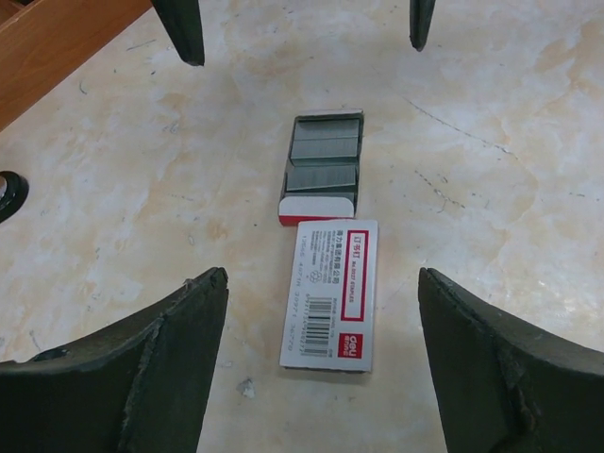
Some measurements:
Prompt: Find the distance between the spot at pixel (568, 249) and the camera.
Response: 175 mm

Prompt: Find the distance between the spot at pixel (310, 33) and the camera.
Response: 280 mm

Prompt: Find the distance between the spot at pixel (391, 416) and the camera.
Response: 162 mm

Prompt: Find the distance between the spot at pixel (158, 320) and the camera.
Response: 96 mm

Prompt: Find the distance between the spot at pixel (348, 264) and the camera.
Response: 182 mm

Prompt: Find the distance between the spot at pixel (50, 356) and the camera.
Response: 76 mm

